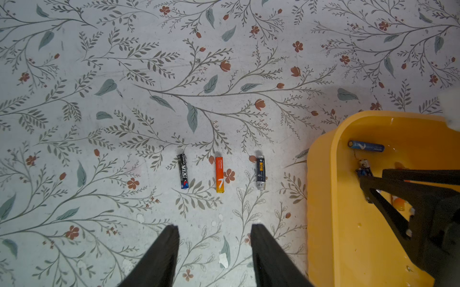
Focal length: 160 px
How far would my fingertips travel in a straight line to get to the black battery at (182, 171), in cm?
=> 12.1
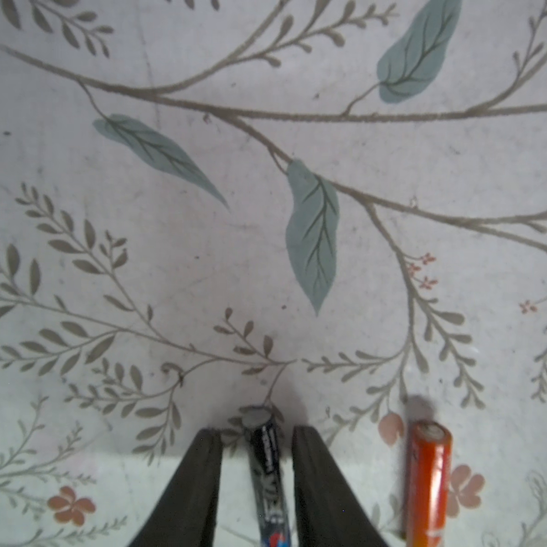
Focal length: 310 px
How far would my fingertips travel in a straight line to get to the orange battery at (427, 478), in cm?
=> 4.9
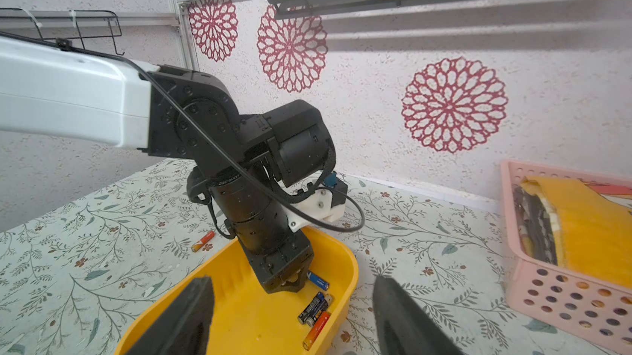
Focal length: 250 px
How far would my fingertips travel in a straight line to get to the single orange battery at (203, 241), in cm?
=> 39.2
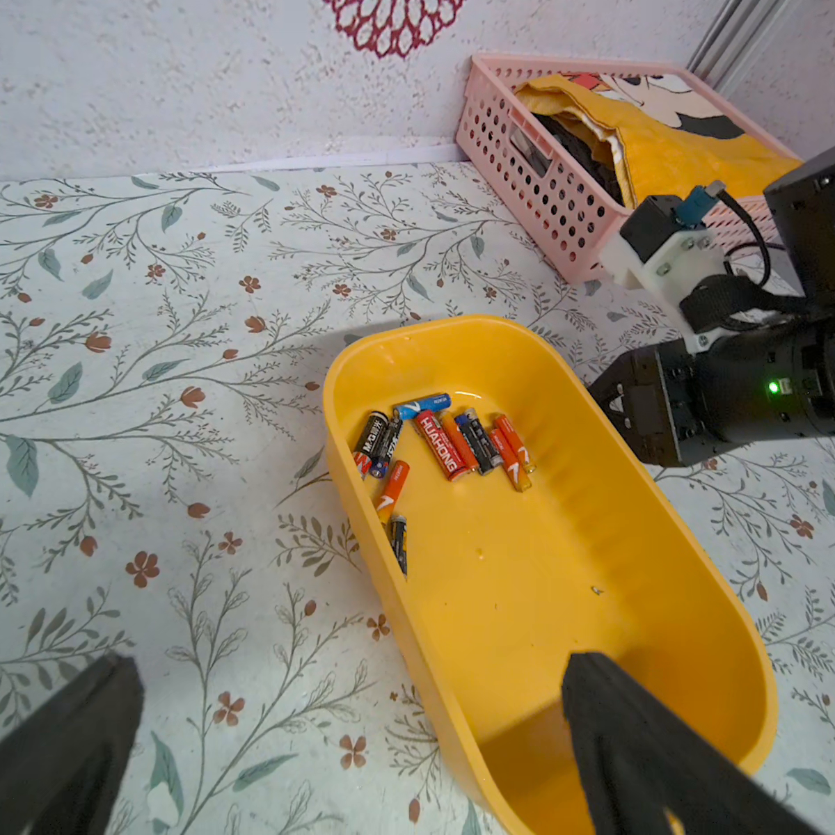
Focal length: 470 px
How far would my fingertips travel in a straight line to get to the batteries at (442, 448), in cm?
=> 21.4
